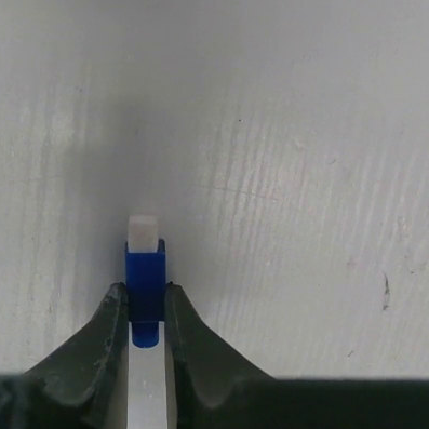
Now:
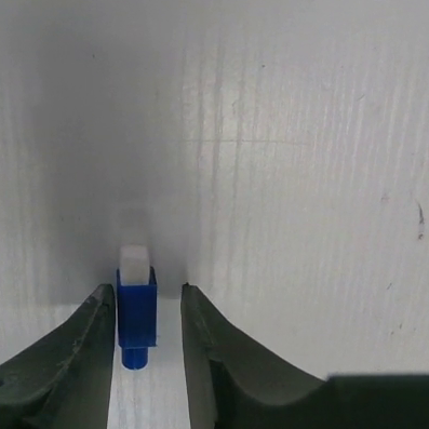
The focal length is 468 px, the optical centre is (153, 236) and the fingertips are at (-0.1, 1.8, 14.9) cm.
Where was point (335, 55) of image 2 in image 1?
[310, 119]
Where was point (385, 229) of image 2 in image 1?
[349, 294]
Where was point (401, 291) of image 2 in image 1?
[362, 360]
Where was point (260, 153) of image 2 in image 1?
[230, 202]
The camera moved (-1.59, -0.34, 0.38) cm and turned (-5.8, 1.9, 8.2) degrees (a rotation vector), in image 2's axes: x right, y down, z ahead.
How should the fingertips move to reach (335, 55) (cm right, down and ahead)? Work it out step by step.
In image 1: (310, 119)
Lens distortion: small
Without the rotation = (310, 119) rotated by (5.8, -1.9, -8.2) degrees = (276, 48)
Shift in x = 276 - 335 = -59 px
Pixels from centre = 276 - 153 = 123 px
Depth = (focal length × move right - pixels from centre × move ahead) / shift = (468 × (-1.59) - 123 × 0.38) / (-59) = (-744.12 - 46.74) / (-59) = -790.86 / (-59) = 13.4 cm
Right of the camera = (x - centre x) × depth / focal length = (335 - 153) × 13.4 / 468 = 5.2 cm
Down from the camera = (y - centre y) × depth / focal length = (55 - 236) × 13.4 / 468 = -5.2 cm
From the fingertips = (right, down, depth) - fingertips = (5.2, -5.2, 13.4) - (-0.1, 1.8, 14.9) = (5.3, -7.0, -1.5) cm
Between the fingers? no
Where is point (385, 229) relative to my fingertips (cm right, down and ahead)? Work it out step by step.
In image 1: (349, 294)
Lens distortion: small
Without the rotation = (349, 294) rotated by (5.8, -1.9, -8.2) degrees = (333, 219)
Shift in x = 333 - 385 = -52 px
Pixels from centre = 333 - 153 = 180 px
Depth = (focal length × move right - pixels from centre × move ahead) / shift = (468 × (-1.59) - 180 × 0.38) / (-52) = (-744.12 - 68.4) / (-52) = -812.52 / (-52) = 15.6 cm
Right of the camera = (x - centre x) × depth / focal length = (385 - 153) × 15.6 / 468 = 7.7 cm
Down from the camera = (y - centre y) × depth / focal length = (229 - 236) × 15.6 / 468 = -0.2 cm
From the fingertips = (right, down, depth) - fingertips = (7.7, -0.2, 15.6) - (-0.1, 1.8, 14.9) = (7.8, -2.0, 0.7) cm
Between the fingers? no
